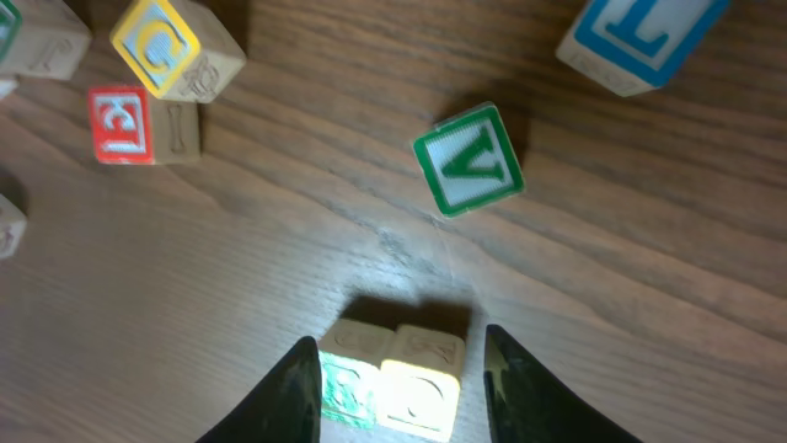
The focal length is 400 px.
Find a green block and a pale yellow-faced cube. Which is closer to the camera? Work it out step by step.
Green block: pixel (465, 155), depth ≈ 13.0 cm
Pale yellow-faced cube: pixel (424, 361), depth ≈ 15.4 cm
Compare the depths: 13.0 < 15.4
Closer: green block
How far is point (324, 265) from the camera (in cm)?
18.4
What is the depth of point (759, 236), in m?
0.140
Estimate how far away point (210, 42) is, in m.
0.151
